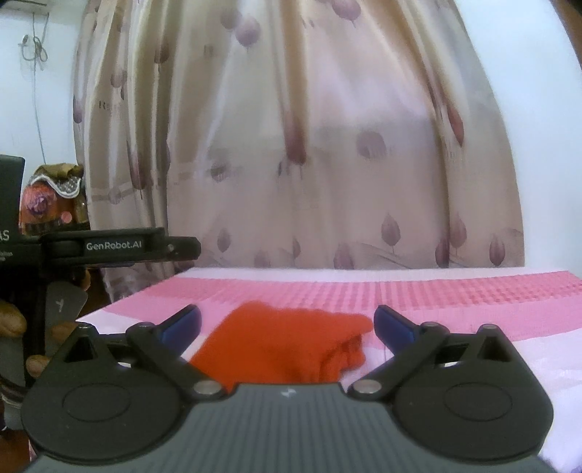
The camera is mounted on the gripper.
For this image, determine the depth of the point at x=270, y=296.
Approximately 60.8 centimeters.

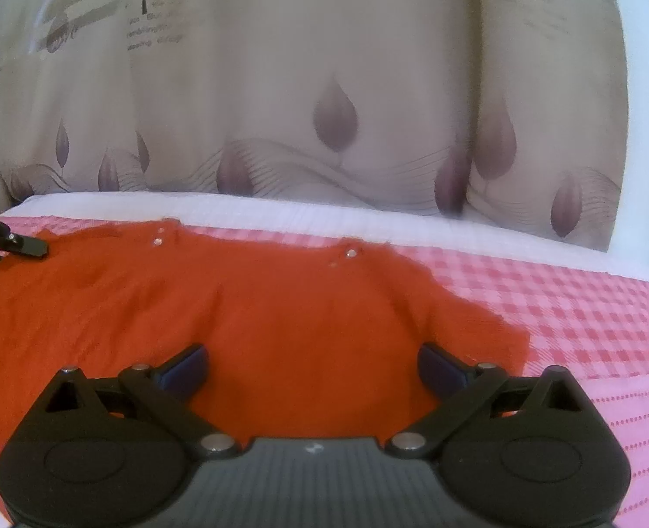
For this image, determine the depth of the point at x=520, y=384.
Approximately 7.6 centimeters.

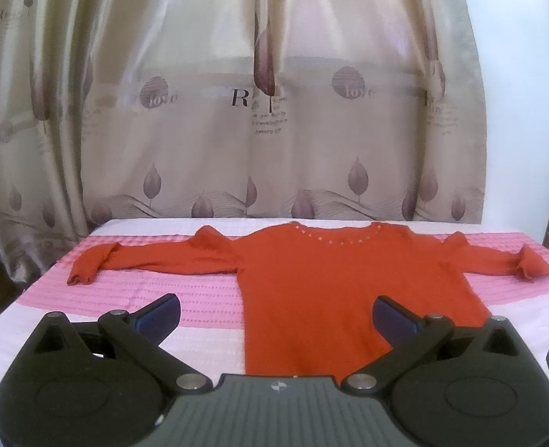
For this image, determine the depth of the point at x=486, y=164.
Approximately 65.3 centimeters.

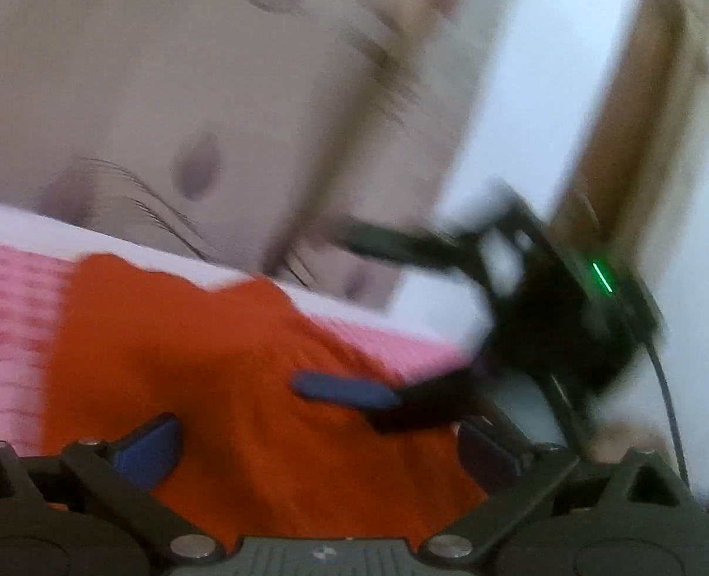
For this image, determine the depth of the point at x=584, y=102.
Approximately 86.4 centimeters.

